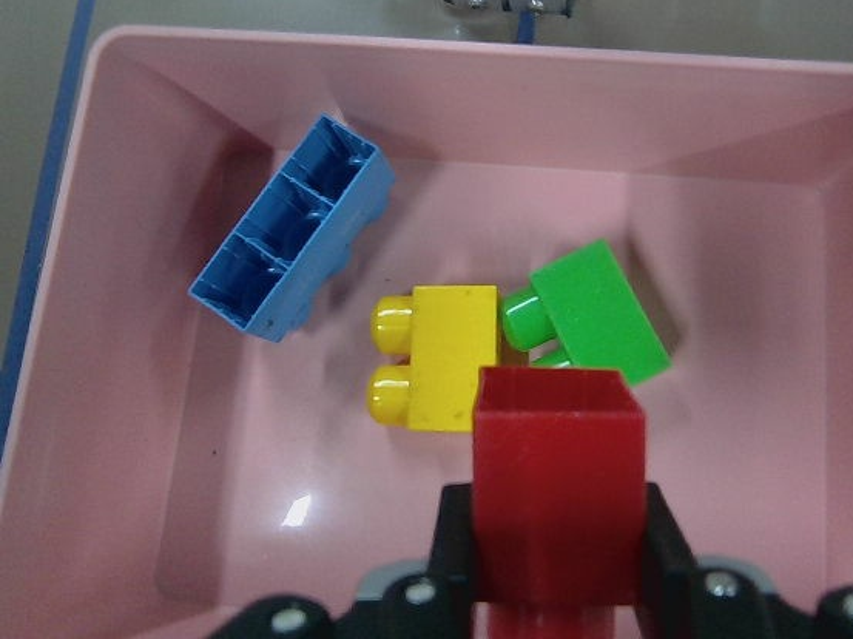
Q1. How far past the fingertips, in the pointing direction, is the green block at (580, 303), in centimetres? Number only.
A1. 15.6

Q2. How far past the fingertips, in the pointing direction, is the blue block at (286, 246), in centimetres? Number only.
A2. 17.8

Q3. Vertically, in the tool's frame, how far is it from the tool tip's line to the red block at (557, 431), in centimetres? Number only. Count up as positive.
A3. 3.3

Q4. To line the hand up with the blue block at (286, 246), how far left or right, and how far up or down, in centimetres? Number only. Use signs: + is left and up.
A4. [11.0, 4.9]

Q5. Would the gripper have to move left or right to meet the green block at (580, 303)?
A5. right

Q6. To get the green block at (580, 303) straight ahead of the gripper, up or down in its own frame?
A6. up

